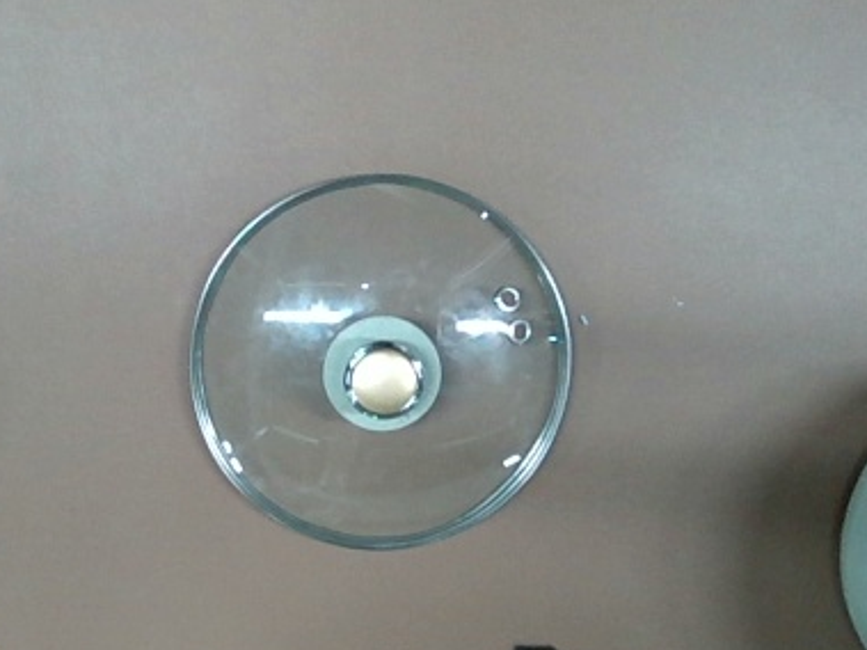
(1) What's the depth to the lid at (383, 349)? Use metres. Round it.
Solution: approximately 0.51 m
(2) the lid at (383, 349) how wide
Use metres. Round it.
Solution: approximately 0.24 m
